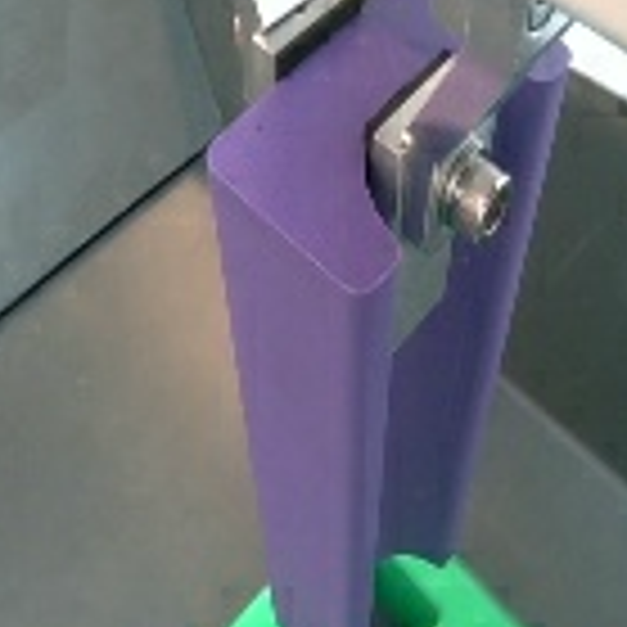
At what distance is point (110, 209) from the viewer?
550mm

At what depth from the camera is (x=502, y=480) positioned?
1.385ft

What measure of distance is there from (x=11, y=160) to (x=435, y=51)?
453 mm

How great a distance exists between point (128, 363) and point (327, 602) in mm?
329

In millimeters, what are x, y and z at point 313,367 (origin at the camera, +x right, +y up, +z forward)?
(0, -7, 124)

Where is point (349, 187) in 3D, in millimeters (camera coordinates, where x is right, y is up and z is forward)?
(6, 15, 114)

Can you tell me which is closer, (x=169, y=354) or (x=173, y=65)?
(x=169, y=354)

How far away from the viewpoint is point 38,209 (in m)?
0.521

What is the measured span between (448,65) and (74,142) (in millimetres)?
468

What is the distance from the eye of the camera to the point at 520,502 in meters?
0.414

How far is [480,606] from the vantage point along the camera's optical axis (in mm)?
329

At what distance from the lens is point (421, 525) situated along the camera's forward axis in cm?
21.8

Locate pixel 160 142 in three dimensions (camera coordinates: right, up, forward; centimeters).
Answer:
(-12.2, 10.1, 57.3)

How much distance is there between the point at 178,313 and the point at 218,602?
0.561ft

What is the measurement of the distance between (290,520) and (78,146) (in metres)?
0.429

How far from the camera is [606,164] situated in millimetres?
365

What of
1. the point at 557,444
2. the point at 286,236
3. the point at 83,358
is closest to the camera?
the point at 286,236

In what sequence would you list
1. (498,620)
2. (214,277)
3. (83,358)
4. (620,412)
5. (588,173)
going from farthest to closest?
(214,277)
(83,358)
(620,412)
(588,173)
(498,620)

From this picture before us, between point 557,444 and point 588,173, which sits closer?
point 588,173

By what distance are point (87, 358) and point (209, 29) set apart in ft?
0.724

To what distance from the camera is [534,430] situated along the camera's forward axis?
17.35 inches

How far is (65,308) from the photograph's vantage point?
1.660ft

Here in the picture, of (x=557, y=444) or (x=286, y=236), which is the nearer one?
(x=286, y=236)
